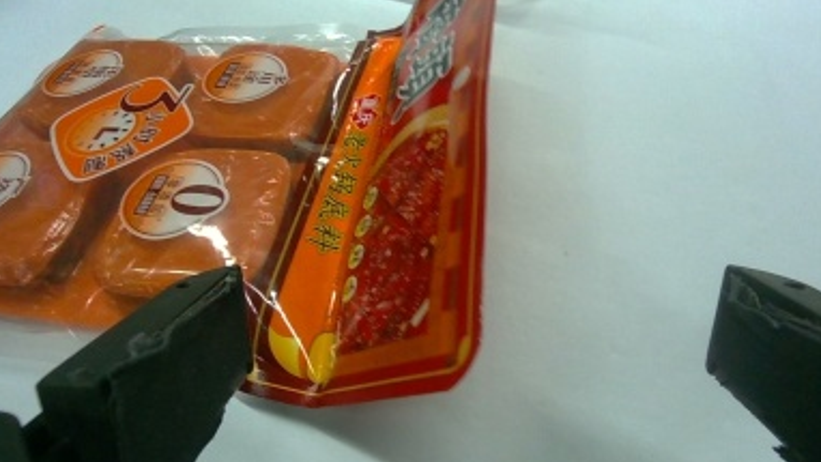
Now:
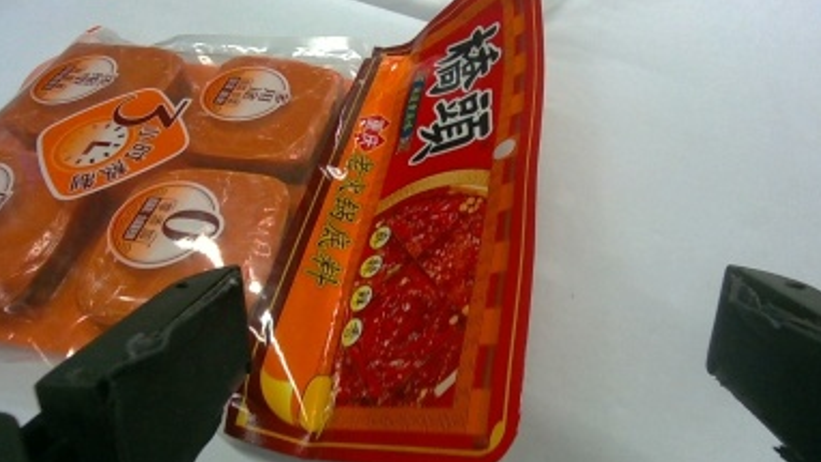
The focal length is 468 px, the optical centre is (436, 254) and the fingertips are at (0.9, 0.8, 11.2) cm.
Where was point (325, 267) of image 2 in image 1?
[327, 236]
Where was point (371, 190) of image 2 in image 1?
[366, 162]
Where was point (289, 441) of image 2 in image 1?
[297, 393]
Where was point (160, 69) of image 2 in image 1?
[163, 60]
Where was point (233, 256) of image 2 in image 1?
[239, 227]
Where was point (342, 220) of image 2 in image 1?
[341, 192]
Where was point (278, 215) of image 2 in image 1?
[280, 188]
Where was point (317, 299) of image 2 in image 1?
[319, 264]
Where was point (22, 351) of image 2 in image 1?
[47, 322]
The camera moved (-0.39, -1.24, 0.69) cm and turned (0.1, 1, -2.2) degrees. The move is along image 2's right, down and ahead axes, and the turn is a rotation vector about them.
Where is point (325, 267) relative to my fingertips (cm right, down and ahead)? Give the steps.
In image 1: (327, 236)
Lens distortion: small
Without the rotation = (327, 236) rotated by (-0.1, -1, 2.2) degrees = (319, 232)
Disparity in y = 232 − 267 = -35 px
Pixels from centre = 232 − 254 = -22 px
Depth = (focal length × move down − pixels from centre × move ahead) ÷ disparity = (468 × (-1.24) − (-22) × 0.69) ÷ (-35) = (-580.32 − (-15.18)) ÷ (-35) = -565.14 ÷ (-35) = 16.1 cm
Right of the camera = (x − centre x) × depth ÷ focal length = (325 − 436) × 16.1 ÷ 468 = -3.8 cm
Down from the camera = (y − centre y) × depth ÷ focal length = (267 − 254) × 16.1 ÷ 468 = 0.4 cm
From the fingertips = (right, down, depth) − fingertips = (-3.8, 0.4, 16.1) − (0.9, 0.8, 11.2) = (-4.7, -0.4, 4.9) cm
Would closing now pinch that exact spot? no
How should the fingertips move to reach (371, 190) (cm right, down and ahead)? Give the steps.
In image 1: (366, 162)
Lens distortion: small
Without the rotation = (366, 162) rotated by (-0.1, -1, 2.2) degrees = (361, 160)
Disparity in y = 160 − 190 = -30 px
Pixels from centre = 160 − 254 = -94 px
Depth = (focal length × move down − pixels from centre × move ahead) ÷ disparity = (468 × (-1.24) − (-94) × 0.69) ÷ (-30) = (-580.32 − (-64.86)) ÷ (-30) = -515.46 ÷ (-30) = 17.2 cm
Right of the camera = (x − centre x) × depth ÷ focal length = (371 − 436) × 17.2 ÷ 468 = -2.4 cm
Down from the camera = (y − centre y) × depth ÷ focal length = (190 − 254) × 17.2 ÷ 468 = -2.4 cm
From the fingertips = (right, down, depth) − fingertips = (-2.4, -2.4, 17.2) − (0.9, 0.8, 11.2) = (-3.3, -3.2, 6.0) cm
Would closing now pinch that exact spot? no
